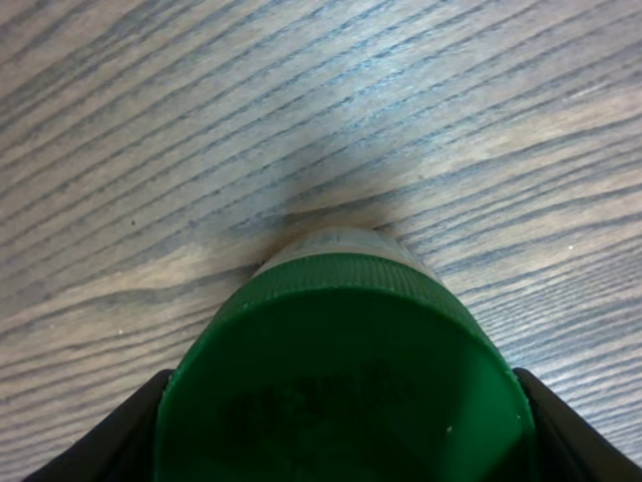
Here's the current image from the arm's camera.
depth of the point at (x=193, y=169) Approx. 15.1 centimeters.
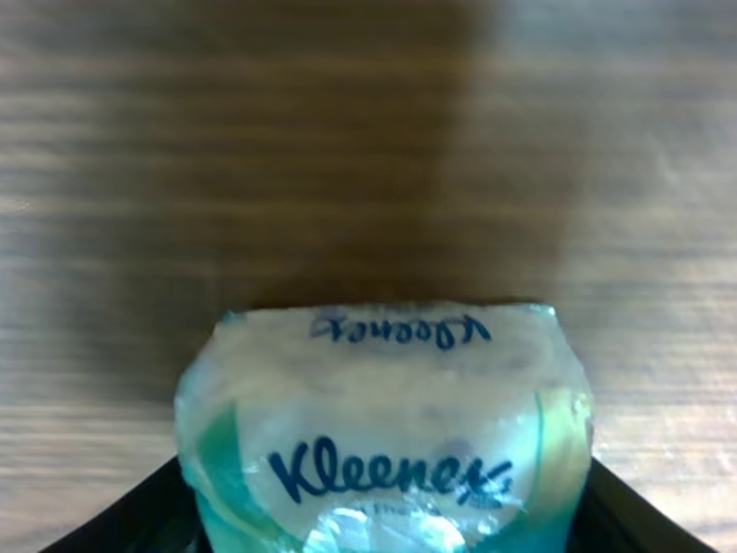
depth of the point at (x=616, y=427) Approx. 9.3 centimeters.
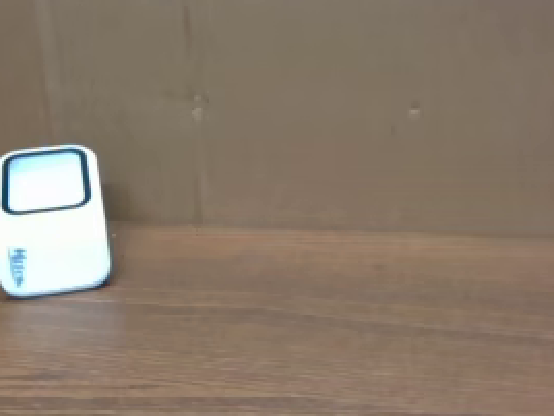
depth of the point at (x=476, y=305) Approx. 50.6 centimeters.
